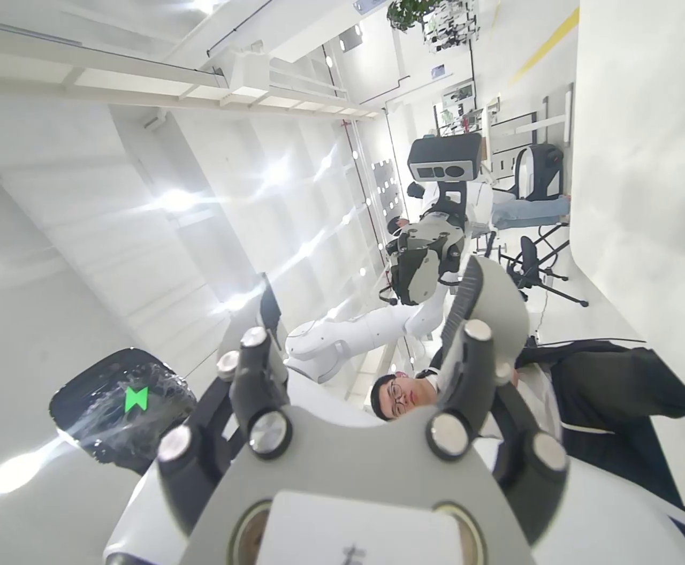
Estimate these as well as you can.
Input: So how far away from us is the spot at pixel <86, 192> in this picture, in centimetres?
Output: 316.7 cm
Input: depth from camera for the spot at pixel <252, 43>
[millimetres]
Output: 4006 mm
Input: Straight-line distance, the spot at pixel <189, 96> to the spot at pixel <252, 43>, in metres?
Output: 1.373 m
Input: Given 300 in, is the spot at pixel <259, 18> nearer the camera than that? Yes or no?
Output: Yes
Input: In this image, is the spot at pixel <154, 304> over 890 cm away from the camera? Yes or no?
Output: No
